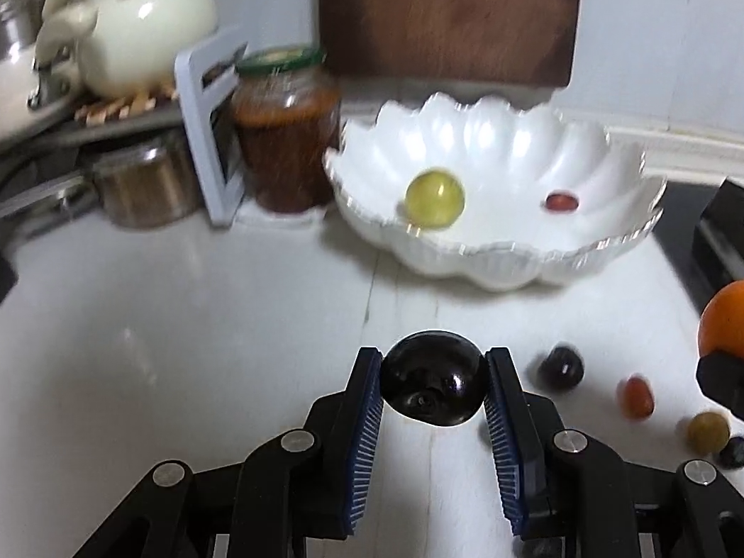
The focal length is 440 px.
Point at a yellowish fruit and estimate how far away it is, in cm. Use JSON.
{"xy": [708, 432], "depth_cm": 19.7}
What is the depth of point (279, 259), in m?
0.347
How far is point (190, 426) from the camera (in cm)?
21.9
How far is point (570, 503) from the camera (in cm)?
6.2
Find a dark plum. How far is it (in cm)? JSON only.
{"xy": [432, 384], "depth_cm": 10.8}
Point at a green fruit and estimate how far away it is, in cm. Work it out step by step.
Position in the image: (435, 196)
Opposite edges: (407, 187), (461, 214)
Apparent span = √((461 - 407)² + (214 - 187)²) = 60 px
Actual span ≈ 4.8 cm
Depth = focal length · actual span / apparent span = 440 · 4.8 / 60 = 35.2 cm
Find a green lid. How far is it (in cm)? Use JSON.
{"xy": [281, 60], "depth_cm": 32.3}
